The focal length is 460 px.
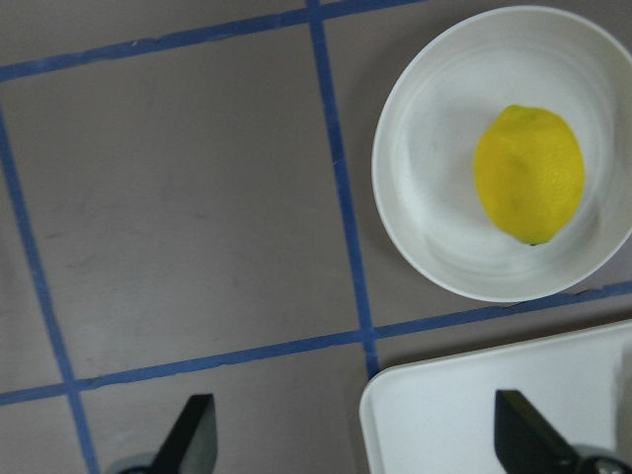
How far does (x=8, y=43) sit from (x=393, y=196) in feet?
0.953

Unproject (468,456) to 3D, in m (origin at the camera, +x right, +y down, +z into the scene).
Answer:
(0.124, 0.181, 0.378)

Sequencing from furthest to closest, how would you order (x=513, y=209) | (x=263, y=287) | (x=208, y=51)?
(x=263, y=287)
(x=208, y=51)
(x=513, y=209)

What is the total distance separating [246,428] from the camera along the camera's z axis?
0.372 m

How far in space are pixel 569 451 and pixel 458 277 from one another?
0.230 metres

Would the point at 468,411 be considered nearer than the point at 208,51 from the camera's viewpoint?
No

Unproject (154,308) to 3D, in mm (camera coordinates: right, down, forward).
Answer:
(-126, 55, 353)

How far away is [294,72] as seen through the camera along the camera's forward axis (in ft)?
1.066

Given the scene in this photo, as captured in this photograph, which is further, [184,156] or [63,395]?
[63,395]

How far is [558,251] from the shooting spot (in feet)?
1.124

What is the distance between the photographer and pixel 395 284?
0.354 m

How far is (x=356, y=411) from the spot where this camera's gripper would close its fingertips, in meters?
0.228

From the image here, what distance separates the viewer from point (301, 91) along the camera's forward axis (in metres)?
0.327

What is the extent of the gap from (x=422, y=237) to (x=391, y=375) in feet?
0.373

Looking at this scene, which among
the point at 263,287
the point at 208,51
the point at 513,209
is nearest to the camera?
the point at 513,209

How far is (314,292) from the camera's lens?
354 millimetres

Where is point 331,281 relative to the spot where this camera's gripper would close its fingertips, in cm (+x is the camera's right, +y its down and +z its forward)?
(-0.2, -2.3, 19.2)

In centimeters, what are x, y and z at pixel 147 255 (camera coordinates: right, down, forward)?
(-12.8, 1.4, 34.6)

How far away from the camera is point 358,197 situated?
0.342 meters

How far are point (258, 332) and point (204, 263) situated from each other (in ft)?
0.223

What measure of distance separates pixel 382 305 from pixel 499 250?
9.7 centimetres

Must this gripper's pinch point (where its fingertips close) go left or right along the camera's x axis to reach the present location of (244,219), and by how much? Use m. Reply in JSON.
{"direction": "left", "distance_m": 0.067}

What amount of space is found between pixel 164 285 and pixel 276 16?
212 millimetres

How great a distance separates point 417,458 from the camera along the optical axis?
1.237 ft

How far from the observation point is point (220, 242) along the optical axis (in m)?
0.345

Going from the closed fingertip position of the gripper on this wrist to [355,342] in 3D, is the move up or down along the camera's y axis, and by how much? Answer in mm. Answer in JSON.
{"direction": "down", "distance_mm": 25}

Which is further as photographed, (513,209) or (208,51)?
(208,51)
